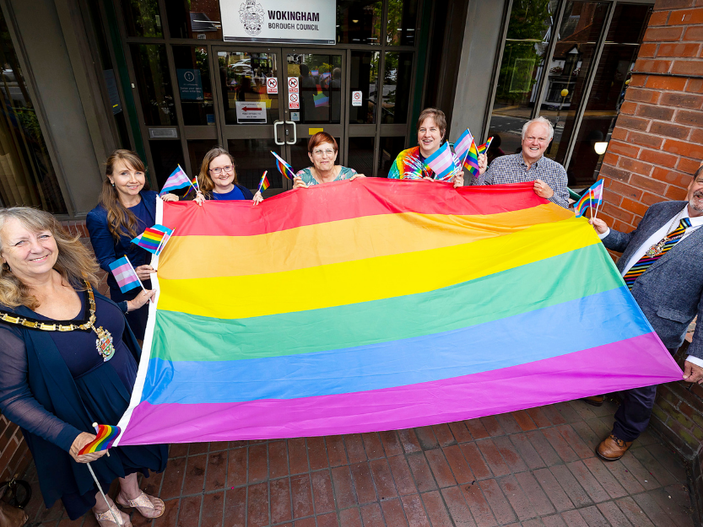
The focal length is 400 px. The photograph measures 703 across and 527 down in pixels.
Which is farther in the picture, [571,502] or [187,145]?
[187,145]

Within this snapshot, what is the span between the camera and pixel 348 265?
8.51 ft

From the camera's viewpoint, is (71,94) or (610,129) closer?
(71,94)

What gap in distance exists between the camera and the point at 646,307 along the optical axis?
2496 millimetres

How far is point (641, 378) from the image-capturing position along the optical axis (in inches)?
87.4

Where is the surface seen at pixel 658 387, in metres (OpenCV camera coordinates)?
(2.32, 0.94, 2.93)

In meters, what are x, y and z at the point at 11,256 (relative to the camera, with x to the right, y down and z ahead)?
(-1.47, -0.03, 1.76)

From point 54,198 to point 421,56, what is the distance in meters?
5.71

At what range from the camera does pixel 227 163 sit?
3292mm

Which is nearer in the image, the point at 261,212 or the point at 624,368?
the point at 624,368

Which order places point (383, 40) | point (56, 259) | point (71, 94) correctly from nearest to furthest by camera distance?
point (56, 259)
point (71, 94)
point (383, 40)

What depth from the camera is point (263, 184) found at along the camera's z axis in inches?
126

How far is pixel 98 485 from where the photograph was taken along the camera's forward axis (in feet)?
6.93

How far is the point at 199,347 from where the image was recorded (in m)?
2.22

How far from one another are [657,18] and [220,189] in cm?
359

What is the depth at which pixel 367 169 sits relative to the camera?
689 centimetres

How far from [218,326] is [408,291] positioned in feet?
3.79

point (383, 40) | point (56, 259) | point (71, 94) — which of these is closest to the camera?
point (56, 259)

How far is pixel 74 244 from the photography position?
2069mm

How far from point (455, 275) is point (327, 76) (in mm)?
4721

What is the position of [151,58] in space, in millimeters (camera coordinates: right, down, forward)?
(-2716, -2794, 5499)

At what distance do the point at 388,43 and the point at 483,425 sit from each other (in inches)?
216

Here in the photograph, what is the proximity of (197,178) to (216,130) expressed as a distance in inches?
124
